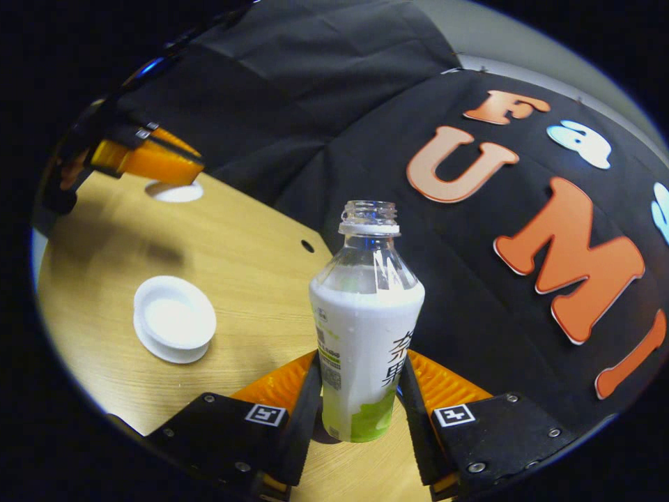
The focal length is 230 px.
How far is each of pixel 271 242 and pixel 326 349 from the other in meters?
0.420

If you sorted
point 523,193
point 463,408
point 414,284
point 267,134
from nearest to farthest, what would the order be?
point 463,408
point 414,284
point 523,193
point 267,134

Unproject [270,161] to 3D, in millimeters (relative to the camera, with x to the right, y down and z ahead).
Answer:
(-248, -382, 754)

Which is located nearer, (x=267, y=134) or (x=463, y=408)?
(x=463, y=408)

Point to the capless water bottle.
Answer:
[366,307]

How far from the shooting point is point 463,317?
372 millimetres

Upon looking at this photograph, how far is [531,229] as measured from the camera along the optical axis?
31.0cm

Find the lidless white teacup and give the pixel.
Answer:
[175, 318]

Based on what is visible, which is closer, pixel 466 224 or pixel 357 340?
pixel 357 340

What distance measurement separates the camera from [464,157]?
0.460 meters

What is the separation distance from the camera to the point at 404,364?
4.35 inches

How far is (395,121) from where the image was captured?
1.960 feet

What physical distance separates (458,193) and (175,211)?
603 mm

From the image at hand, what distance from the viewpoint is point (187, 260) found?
27.6cm

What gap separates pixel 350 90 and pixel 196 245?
0.775 meters

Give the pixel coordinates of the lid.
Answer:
[175, 192]

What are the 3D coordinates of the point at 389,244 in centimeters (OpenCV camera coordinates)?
(2.5, -0.4, 10.0)

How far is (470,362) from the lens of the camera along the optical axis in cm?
33.0

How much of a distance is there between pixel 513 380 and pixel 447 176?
561 millimetres

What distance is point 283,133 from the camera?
709 millimetres
